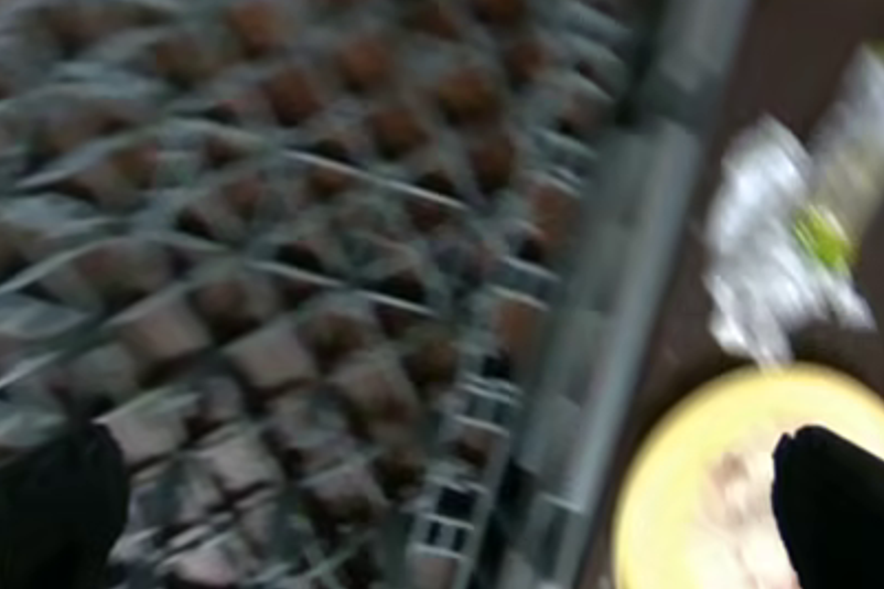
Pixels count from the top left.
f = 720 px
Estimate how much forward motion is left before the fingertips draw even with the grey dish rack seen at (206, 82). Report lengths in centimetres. 26.9
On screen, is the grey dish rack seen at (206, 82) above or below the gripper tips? above
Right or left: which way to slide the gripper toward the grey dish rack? left
